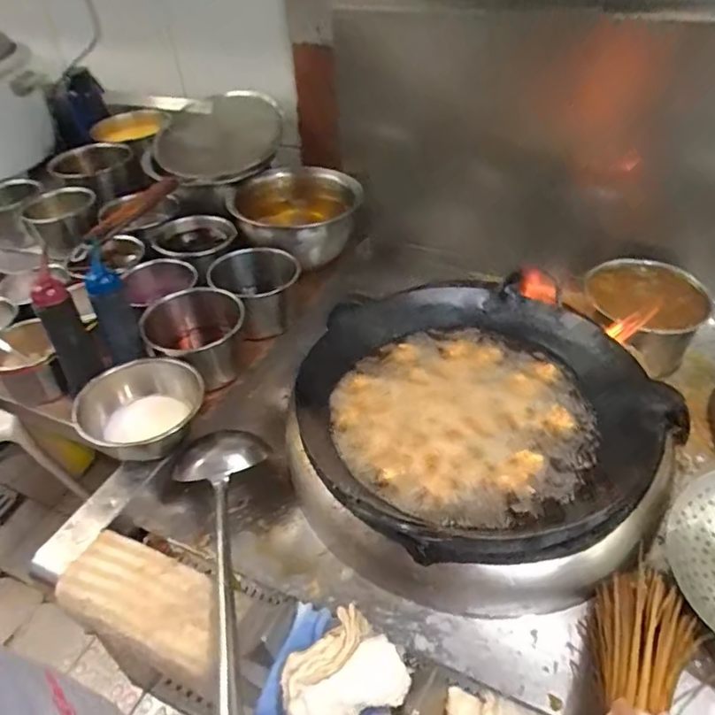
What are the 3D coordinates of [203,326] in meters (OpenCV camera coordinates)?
(-0.266, -0.053, 0.961)

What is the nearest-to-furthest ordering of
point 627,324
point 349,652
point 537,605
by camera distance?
1. point 349,652
2. point 537,605
3. point 627,324

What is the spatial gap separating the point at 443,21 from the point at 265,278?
1.810 feet

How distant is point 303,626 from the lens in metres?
0.566

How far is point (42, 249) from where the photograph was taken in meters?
1.169

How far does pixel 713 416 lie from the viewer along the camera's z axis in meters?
0.838

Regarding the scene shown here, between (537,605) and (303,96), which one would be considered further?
(303,96)

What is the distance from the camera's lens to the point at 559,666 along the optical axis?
0.619 m

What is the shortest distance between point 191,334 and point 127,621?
1.600 ft

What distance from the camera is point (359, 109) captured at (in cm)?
104.6

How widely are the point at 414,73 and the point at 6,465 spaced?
1.595 metres

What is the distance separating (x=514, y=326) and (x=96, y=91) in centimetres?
105.8

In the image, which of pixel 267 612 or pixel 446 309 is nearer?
pixel 267 612

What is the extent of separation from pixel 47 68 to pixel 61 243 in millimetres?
484

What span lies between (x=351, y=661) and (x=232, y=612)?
0.165m

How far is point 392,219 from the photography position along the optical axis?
1252mm

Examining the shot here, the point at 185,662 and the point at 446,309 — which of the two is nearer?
the point at 185,662

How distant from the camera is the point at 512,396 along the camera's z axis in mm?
759

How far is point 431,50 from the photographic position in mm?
1008

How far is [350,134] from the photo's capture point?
1087 millimetres

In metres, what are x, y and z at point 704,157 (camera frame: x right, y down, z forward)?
(0.609, -0.350, 0.975)

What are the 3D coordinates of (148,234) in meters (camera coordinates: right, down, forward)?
(-0.402, -0.236, 1.068)

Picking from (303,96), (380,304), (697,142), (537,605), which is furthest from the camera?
(303,96)
